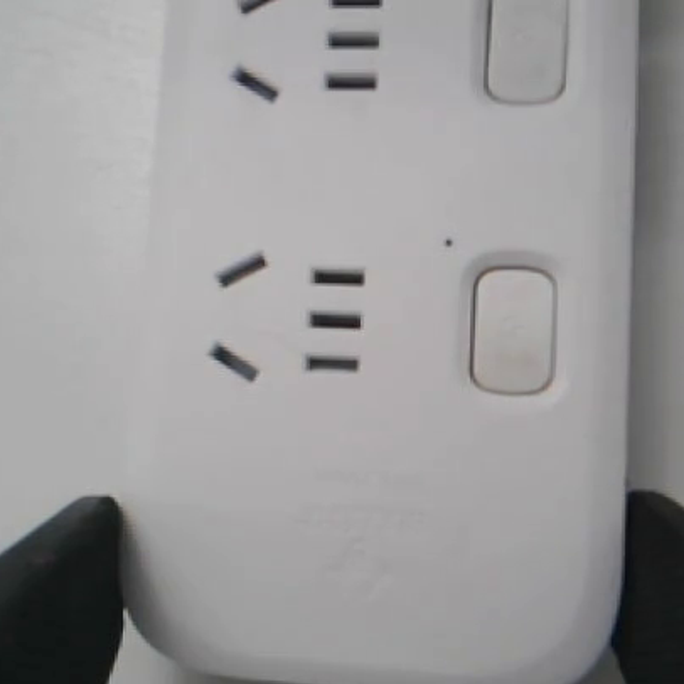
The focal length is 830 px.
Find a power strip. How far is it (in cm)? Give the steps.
Location: (374, 497)
Edge pixels: (146, 338), (625, 352)
Size in pixels = √((625 − 146)² + (352 − 338)²) = 479 px
Actual size ≈ 6.7 cm
Depth = focal length × actual size / size in pixels = 830 × 6.7 / 479 = 11.6 cm
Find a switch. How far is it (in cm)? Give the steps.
Location: (513, 295)
Edge pixels: (511, 393), (516, 269)
Size in pixels = √((516 − 511)² + (393 − 269)²) = 124 px
Actual size ≈ 1.7 cm
Depth = focal length × actual size / size in pixels = 830 × 1.7 / 124 = 11.4 cm
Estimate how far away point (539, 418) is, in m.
0.111
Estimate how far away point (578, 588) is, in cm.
10.7
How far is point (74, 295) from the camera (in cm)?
14.9
